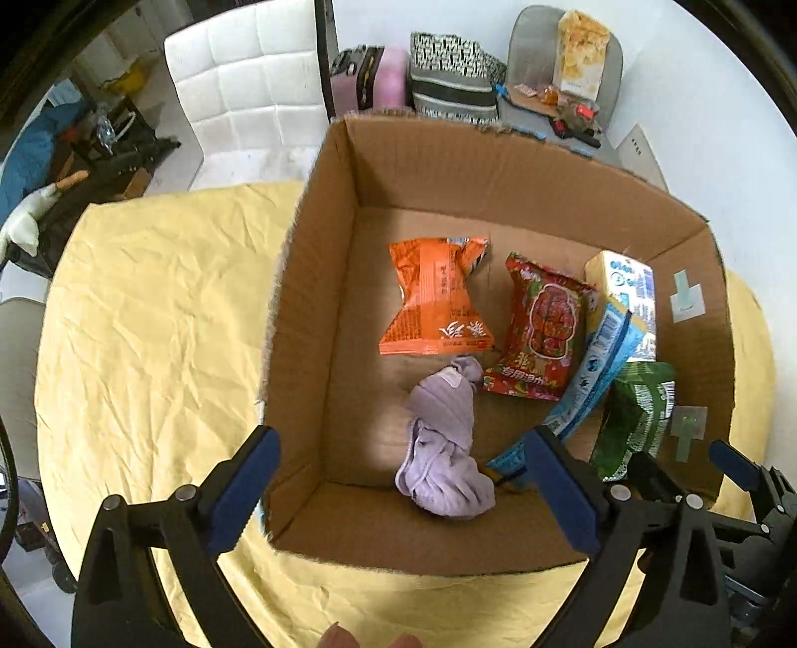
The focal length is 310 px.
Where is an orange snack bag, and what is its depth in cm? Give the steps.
Position in the image: (433, 299)
Endpoints: (436, 238), (436, 354)
Span in pixels = 354 - 238 = 116 px
Physical span: about 8.2 cm
Depth = focal length * physical span / span in pixels = 310 * 8.2 / 116 = 21.9 cm
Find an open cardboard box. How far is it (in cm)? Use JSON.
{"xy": [323, 308], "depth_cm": 19.6}
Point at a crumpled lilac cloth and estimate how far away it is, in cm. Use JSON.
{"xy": [443, 444], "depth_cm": 17.6}
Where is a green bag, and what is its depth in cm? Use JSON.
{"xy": [637, 413], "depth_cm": 17.8}
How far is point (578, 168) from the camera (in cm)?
16.8
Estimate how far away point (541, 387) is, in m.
0.22
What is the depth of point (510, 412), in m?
0.23
